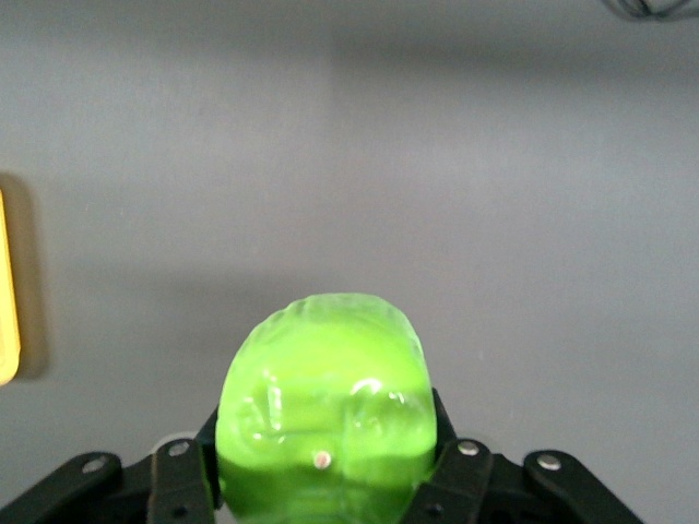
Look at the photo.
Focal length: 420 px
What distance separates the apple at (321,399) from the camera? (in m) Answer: The camera is 0.108 m from the apple at (321,399).
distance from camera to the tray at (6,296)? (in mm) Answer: The depth is 494 mm.
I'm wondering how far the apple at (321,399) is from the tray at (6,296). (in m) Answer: Estimated: 0.557 m.
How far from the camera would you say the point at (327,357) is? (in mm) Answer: Looks like 111 mm.
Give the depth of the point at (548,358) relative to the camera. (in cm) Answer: Its depth is about 48.7 cm.
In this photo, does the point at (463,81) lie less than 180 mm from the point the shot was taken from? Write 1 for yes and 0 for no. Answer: 0
